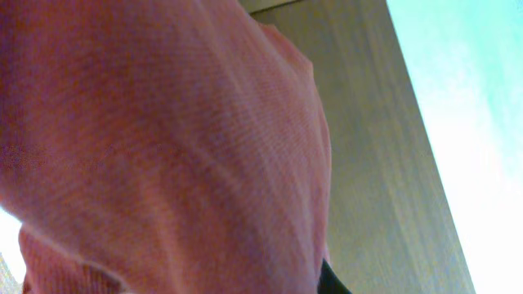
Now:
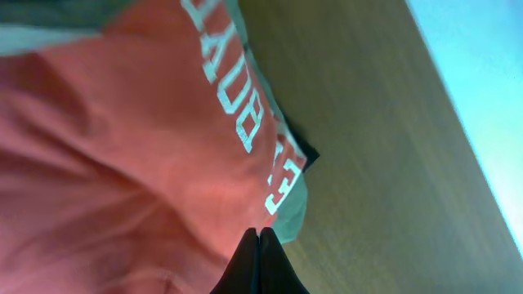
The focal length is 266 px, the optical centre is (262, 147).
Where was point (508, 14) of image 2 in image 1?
[489, 113]
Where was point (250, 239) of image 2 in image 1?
on the gripper
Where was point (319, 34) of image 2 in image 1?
[325, 101]
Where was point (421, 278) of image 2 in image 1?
out of view
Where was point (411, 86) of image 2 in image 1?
[401, 153]
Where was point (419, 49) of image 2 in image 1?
[417, 121]
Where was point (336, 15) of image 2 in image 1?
[343, 86]
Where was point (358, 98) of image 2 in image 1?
[348, 156]
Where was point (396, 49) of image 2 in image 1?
[394, 119]
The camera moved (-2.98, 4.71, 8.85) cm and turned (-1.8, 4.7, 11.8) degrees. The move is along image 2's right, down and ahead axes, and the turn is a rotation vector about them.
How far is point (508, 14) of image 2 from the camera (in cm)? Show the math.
Match in image 1: (489, 113)
Lens distortion: small
Corrected for the turn = (489, 113) rotated by (1.8, -4.7, -11.8) degrees = (444, 66)
Parallax in x = 444 − 508 = -64 px
Pixels from centre = 444 − 262 = 182 px
Depth = (focal length × move right − pixels from centre × move ahead) ÷ parallax = (266 × (-2.98) − 182 × 8.85) ÷ (-64) = (-792.68 − 1610.7) ÷ (-64) = -2403.38 ÷ (-64) = 37.6 cm
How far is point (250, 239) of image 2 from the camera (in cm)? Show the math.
Match in image 1: it moves with the camera, so can't triangulate
Estimated depth ≈ 8.1 cm
